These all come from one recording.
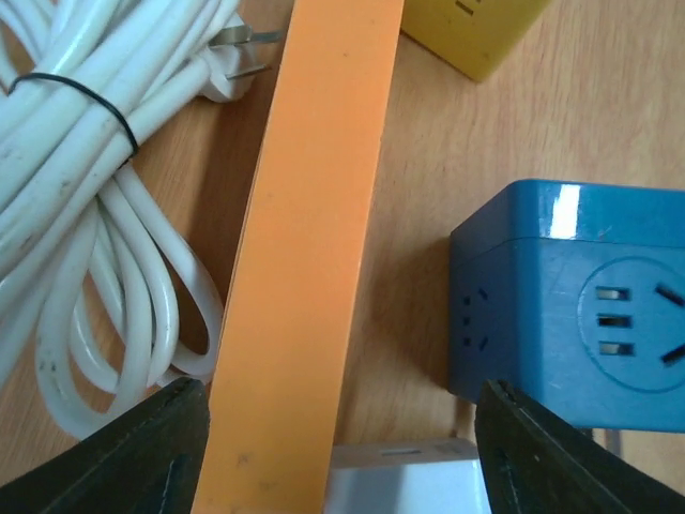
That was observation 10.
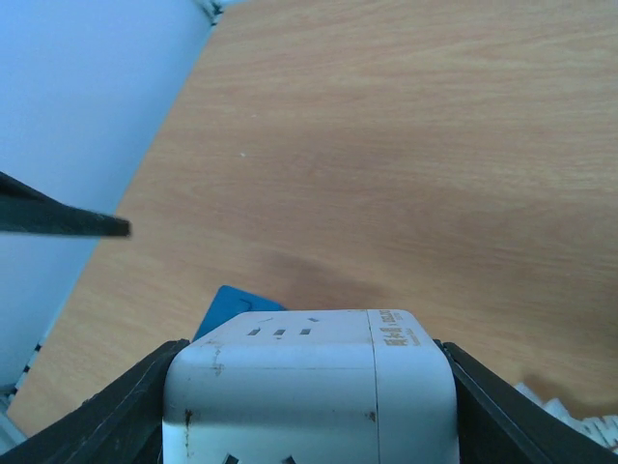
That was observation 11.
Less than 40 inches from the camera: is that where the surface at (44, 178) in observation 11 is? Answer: Yes
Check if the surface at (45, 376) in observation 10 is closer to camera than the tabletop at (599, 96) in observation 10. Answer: Yes
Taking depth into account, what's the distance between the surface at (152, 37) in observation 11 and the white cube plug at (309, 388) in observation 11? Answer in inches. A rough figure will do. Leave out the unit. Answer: 29
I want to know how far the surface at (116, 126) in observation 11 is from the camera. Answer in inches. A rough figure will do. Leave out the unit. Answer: 24
